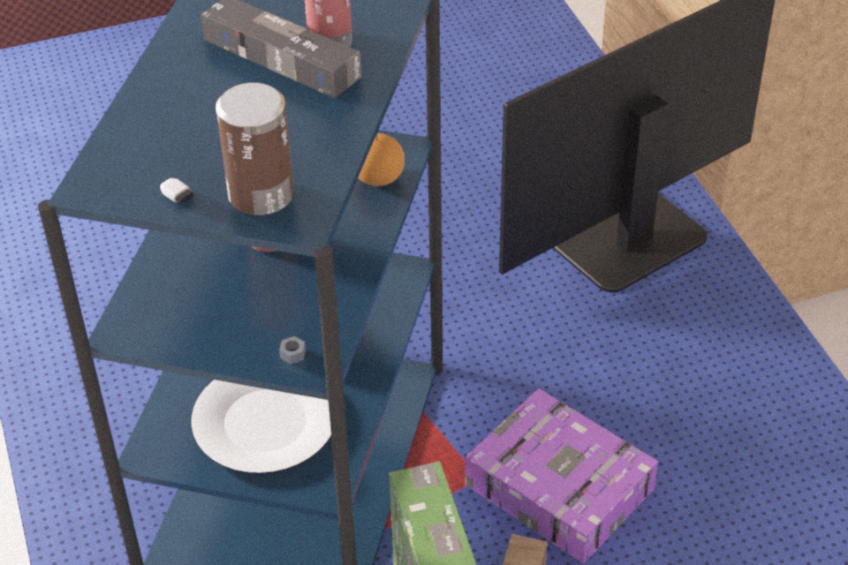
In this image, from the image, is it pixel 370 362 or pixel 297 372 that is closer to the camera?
pixel 297 372

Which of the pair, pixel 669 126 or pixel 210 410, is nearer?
pixel 210 410

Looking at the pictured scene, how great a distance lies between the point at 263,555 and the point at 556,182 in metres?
0.69

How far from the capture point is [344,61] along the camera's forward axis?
165.7cm

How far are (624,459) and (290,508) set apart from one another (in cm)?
49.3

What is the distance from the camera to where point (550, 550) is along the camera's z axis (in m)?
2.03

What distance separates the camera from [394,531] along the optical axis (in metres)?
1.94

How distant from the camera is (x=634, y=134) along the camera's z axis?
2268 mm

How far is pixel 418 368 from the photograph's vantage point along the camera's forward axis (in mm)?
2253

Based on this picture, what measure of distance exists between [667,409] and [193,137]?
2.939 ft

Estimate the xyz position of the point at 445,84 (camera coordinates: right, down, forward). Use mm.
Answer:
(39, -357, 2760)

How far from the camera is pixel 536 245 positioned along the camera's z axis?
7.582 feet

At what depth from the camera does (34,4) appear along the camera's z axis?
281.8 cm

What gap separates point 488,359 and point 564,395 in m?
0.13

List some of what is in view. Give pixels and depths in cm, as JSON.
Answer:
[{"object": "plug", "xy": [177, 191], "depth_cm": 154.6}, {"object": "nut", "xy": [291, 345], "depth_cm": 169.4}]

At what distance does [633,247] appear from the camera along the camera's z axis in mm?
2431

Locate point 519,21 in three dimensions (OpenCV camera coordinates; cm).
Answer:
(18.1, -49.3, 289.5)

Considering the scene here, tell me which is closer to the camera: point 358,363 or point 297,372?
point 297,372
